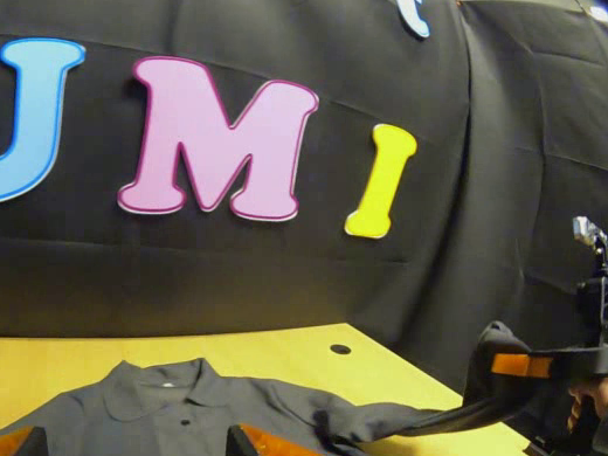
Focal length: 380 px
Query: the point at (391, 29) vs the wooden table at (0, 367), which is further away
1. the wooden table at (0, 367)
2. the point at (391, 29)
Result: 2. the point at (391, 29)
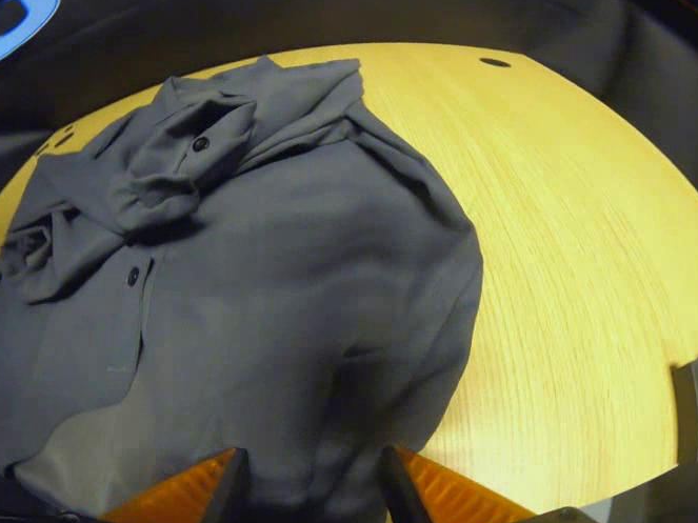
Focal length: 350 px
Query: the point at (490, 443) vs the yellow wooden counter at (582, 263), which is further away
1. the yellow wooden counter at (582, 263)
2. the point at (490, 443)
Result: 1. the yellow wooden counter at (582, 263)
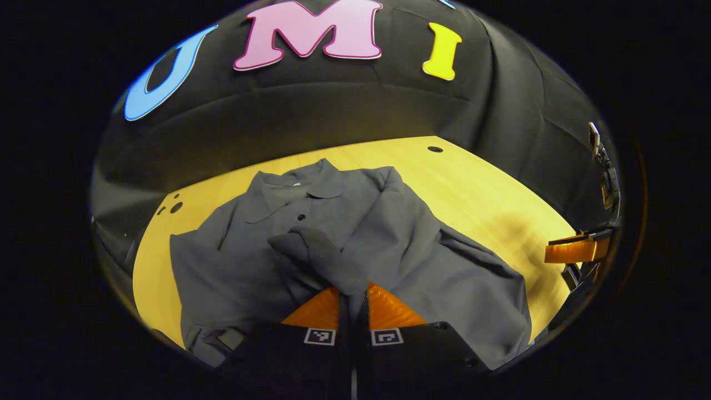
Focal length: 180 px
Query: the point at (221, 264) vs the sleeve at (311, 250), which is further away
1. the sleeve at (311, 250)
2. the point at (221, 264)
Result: 2. the point at (221, 264)
